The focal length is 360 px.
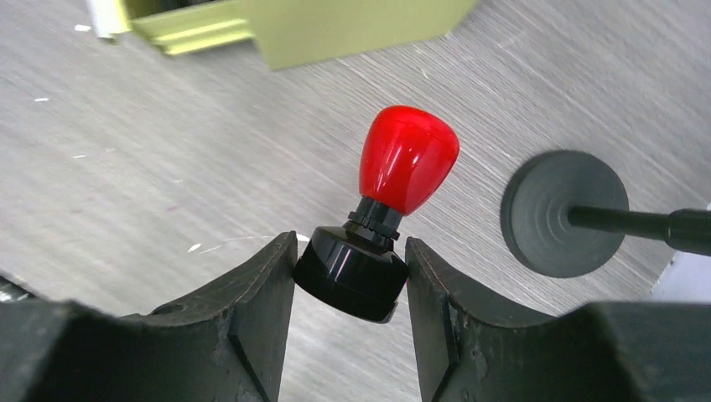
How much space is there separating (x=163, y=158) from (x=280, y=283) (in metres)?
0.221

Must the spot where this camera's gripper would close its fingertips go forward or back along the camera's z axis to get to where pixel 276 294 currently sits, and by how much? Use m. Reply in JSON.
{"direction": "back", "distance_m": 0.043}

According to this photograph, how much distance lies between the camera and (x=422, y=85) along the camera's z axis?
0.299 metres

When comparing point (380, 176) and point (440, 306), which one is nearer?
point (440, 306)

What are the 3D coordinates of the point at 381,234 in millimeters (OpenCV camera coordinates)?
(9, 12, 132)

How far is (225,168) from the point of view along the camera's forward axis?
28.8 centimetres

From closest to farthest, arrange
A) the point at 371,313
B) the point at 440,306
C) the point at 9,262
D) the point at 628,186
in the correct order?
the point at 440,306
the point at 371,313
the point at 9,262
the point at 628,186

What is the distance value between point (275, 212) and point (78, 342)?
0.854 ft

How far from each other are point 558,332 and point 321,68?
0.283 m

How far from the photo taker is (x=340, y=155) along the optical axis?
0.970ft

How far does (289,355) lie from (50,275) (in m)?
0.197

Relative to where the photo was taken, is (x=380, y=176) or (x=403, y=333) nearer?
(x=380, y=176)

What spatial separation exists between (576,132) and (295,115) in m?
0.241

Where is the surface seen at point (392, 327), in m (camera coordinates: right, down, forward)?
(0.030, 0.106, 0.307)

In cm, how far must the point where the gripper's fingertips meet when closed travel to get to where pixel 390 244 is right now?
2.1

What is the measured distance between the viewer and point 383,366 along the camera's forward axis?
30.8 cm

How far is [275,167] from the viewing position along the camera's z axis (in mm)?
292

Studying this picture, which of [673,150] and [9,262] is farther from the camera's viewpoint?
[673,150]

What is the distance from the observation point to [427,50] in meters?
0.298

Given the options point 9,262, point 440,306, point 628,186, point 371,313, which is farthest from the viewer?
point 628,186

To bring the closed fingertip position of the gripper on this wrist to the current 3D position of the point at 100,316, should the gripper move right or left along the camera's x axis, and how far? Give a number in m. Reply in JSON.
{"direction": "left", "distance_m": 0.025}

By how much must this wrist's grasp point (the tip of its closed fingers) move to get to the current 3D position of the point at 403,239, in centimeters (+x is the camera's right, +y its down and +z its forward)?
(4.2, 1.5, 15.4)

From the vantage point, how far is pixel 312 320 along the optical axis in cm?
30.1

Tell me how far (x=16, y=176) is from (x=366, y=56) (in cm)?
28.6

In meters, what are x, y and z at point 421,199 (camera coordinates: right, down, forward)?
(0.024, -0.001, 0.139)

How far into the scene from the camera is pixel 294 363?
0.987ft

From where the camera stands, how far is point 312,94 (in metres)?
0.291
